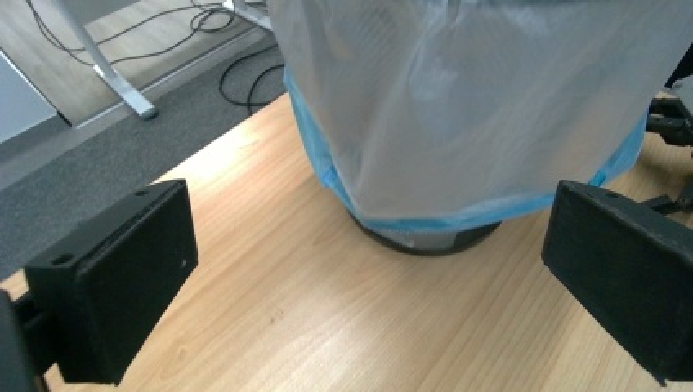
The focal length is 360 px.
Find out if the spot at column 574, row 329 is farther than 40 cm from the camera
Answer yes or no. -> no
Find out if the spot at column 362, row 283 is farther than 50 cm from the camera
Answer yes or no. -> no
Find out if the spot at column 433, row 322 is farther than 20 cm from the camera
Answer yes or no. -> yes
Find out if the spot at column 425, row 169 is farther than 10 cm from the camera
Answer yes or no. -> yes
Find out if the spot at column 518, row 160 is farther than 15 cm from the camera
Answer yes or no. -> yes
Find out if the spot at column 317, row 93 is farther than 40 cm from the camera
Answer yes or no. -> no
